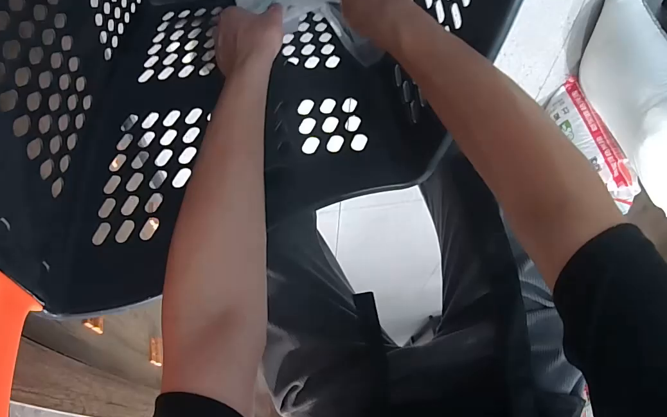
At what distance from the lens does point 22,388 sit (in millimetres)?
291

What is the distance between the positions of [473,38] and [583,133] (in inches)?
37.83

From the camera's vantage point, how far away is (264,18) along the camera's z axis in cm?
38.7

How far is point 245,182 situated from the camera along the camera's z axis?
0.303 meters

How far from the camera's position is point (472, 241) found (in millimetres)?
438

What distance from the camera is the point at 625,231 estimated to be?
18.2 centimetres

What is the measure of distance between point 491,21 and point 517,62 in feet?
2.740

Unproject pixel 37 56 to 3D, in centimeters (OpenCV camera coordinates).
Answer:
(-27.5, -14.8, 27.2)

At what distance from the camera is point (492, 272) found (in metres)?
0.408

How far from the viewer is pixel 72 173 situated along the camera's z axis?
14.76 inches

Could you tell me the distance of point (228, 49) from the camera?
14.80 inches

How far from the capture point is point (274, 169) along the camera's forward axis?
465 mm

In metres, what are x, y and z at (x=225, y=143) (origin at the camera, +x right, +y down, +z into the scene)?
(-0.086, -0.053, 0.307)

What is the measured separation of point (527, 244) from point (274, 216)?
11.72 inches

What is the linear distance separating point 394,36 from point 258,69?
130 millimetres

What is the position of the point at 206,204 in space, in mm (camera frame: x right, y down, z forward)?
(-93, -4, 281)
